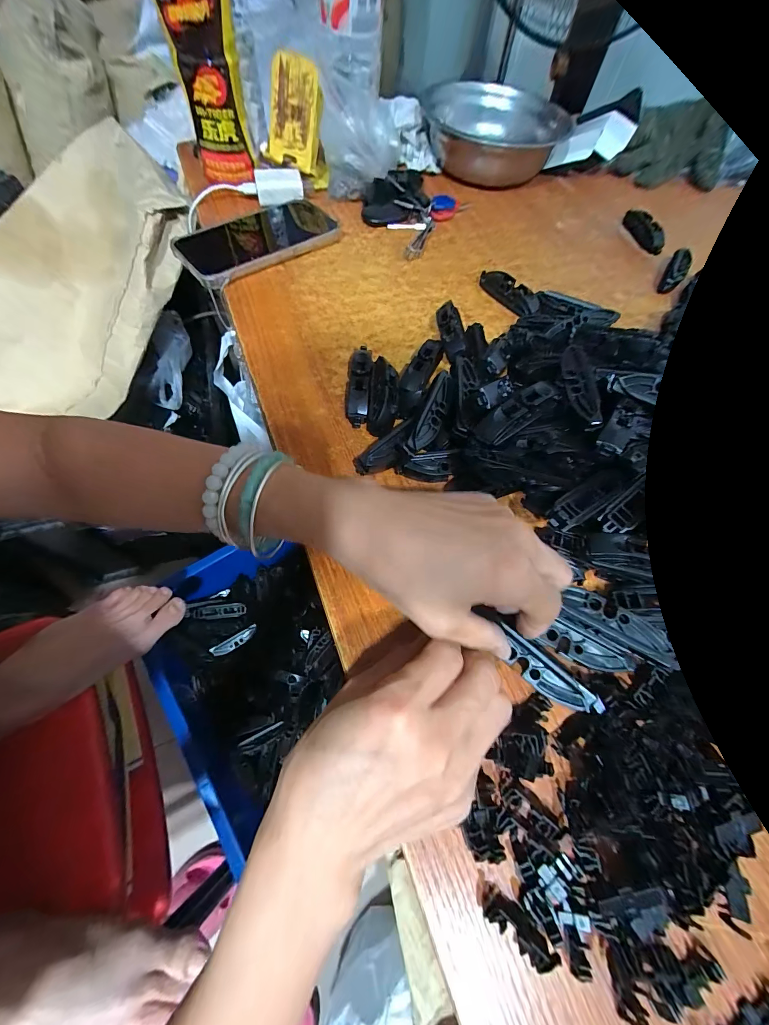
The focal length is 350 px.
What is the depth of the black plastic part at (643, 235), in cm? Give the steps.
Edge pixels: (626, 211), (661, 252)
Physical size ≈ 6.6 cm
Apparent size = sqrt((661 - 626)^2 + (252 - 211)^2) = 54 px
Depth = focal length * physical size / apparent size = 350 * 6.6 / 54 = 42.8 cm
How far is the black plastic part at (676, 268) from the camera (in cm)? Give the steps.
Edge pixels: (688, 249), (662, 295)
Physical size ≈ 6.0 cm
Apparent size = sqrt((688 - 662)^2 + (295 - 249)^2) = 53 px
Depth = focal length * physical size / apparent size = 350 * 6.0 / 53 = 39.6 cm
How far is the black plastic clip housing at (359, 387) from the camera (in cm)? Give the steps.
Edge pixels: (362, 346), (353, 428)
Physical size ≈ 6.9 cm
Apparent size = sqrt((362 - 353)^2 + (428 - 346)^2) = 82 px
Depth = focal length * physical size / apparent size = 350 * 6.9 / 82 = 29.5 cm
